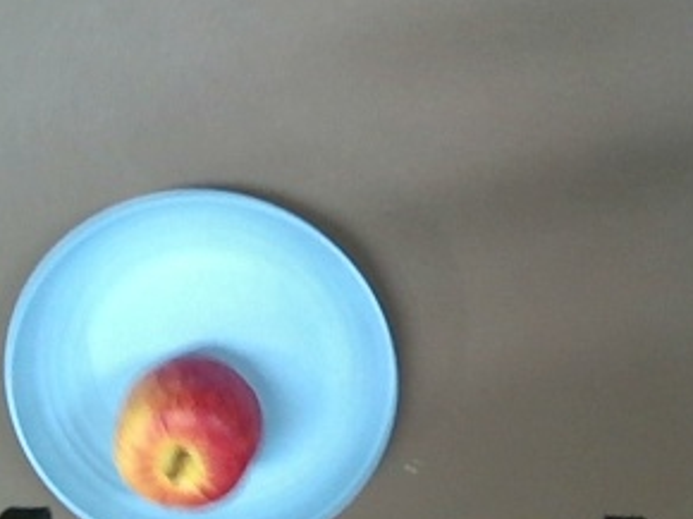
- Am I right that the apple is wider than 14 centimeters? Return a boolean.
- False
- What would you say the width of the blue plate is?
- 20.2 centimeters.
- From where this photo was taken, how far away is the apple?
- 43.8 centimeters.
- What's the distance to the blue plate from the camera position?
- 48.3 centimeters.
